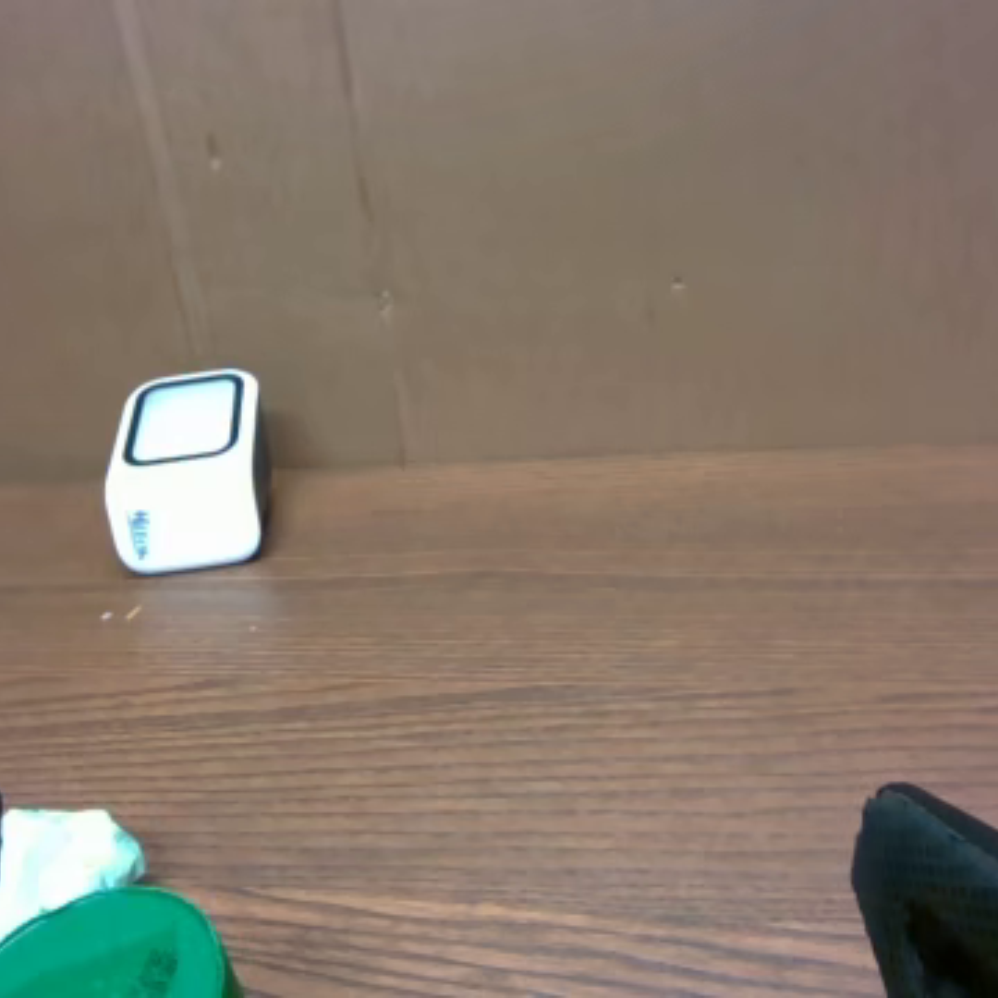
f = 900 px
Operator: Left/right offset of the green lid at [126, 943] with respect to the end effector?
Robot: left by 7 cm
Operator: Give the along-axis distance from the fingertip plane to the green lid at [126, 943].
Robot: 7 cm
